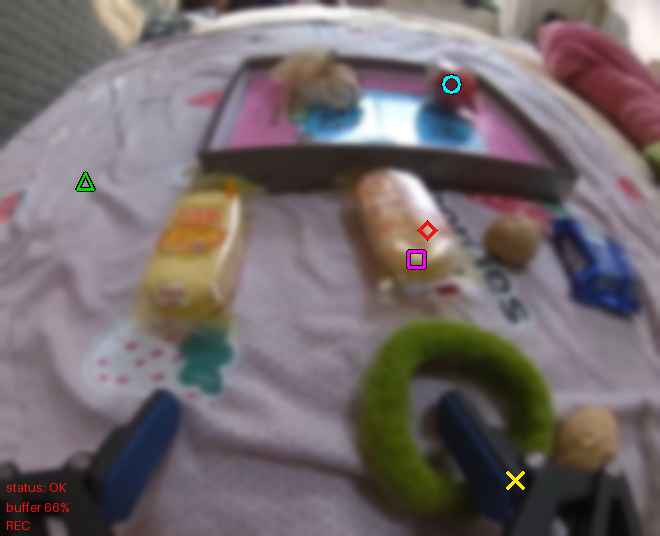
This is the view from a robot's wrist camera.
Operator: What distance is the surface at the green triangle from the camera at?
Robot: Approximately 20.7 cm.
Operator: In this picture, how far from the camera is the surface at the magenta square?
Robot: Approximately 13.6 cm.
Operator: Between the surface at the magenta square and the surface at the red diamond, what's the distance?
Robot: Approximately 1.9 cm.
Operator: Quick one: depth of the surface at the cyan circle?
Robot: Approximately 26.8 cm.
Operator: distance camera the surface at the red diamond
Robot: Approximately 14.6 cm.
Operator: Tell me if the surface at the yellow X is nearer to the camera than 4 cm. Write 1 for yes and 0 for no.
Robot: 0
